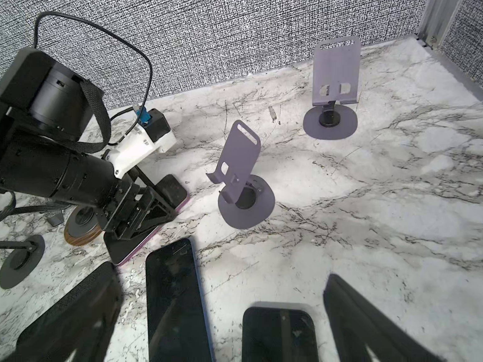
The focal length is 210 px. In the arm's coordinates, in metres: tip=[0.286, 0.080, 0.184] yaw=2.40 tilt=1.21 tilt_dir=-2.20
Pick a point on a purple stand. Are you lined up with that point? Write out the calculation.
Purple stand: pixel (255, 200)
Going straight down, the gripper lands at: (270, 334)
Offset right in the picture ≈ -0.002 m
Offset up in the picture ≈ 0.154 m
Picture right, in the arm's axes = (cos(yaw), sin(yaw)) = (cos(2.40), sin(2.40)) = (-0.737, 0.675)
Picture up, in the arm's axes = (-sin(yaw), cos(yaw)) = (-0.675, -0.737)
Move = offset right · picture right + offset up · picture up = -0.002 · (-0.737, 0.675) + 0.154 · (-0.675, -0.737) = (-0.102, -0.115) m
Goal = tip + move = (0.286, 0.080) + (-0.102, -0.115) = (0.184, -0.035) m
Length of the move = √((-0.102)² + (-0.115)²) = 0.154 m
Lined up (within 0.02 m)? 0.154 ≥ 0.02, so no
